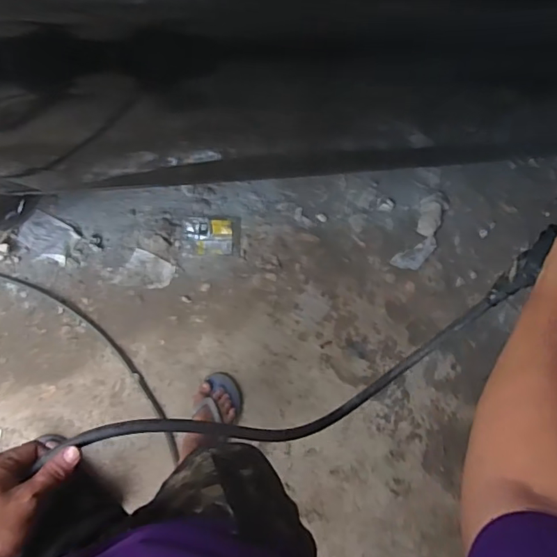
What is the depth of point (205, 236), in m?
1.46
